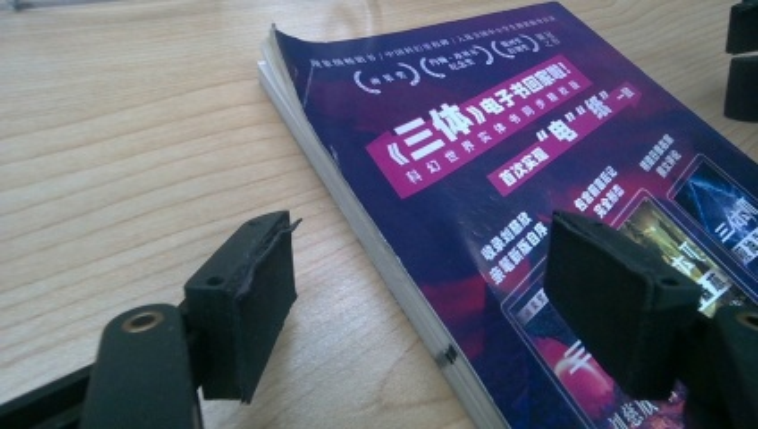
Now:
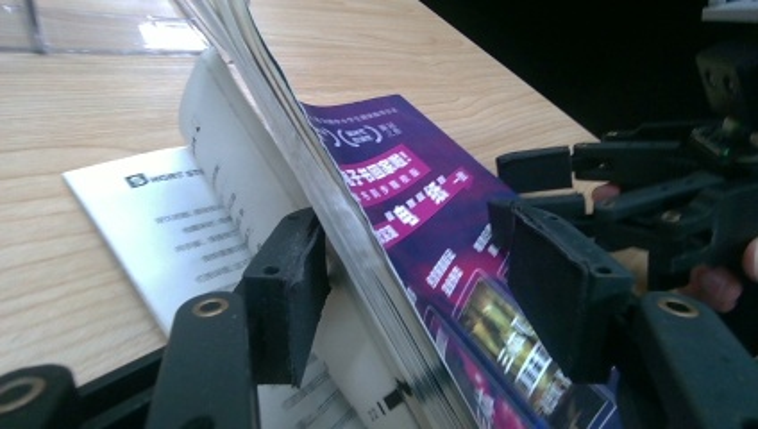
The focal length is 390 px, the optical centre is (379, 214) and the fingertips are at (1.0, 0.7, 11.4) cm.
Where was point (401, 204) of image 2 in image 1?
[558, 119]
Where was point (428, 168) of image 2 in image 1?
[589, 82]
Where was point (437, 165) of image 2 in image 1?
[598, 79]
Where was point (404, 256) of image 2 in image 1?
[550, 180]
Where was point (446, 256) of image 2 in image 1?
[606, 173]
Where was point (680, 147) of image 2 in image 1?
out of view
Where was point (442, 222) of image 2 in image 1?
[604, 138]
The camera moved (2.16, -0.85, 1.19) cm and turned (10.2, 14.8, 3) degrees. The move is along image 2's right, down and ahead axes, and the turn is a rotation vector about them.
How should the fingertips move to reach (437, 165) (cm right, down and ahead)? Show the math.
In image 1: (598, 79)
Lens distortion: small, but there's too little parallax to triangulate reliably
Depth by eye ≈ 21.3 cm
Right of the camera = (x - centre x) · depth / focal length = (437 - 379) · 21.3 / 390 = 3.2 cm
Down from the camera = (y - centre y) · depth / focal length = (165 - 214) · 21.3 / 390 = -2.7 cm
From the fingertips = (right, down, depth) - fingertips = (3.2, -2.7, 21.3) - (1.0, 0.7, 11.4) = (2.2, -3.4, 9.9) cm
Between the fingers? no
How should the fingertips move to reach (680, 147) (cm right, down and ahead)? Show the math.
In image 1: out of view, so can't triangulate
Depth by eye ≈ 18.7 cm
Right of the camera ≈ 14.6 cm
Down from the camera ≈ -3.3 cm
From the fingertips = (right, down, depth) - fingertips = (14.6, -3.3, 18.7) - (1.0, 0.7, 11.4) = (13.6, -4.0, 7.3) cm
Between the fingers? no
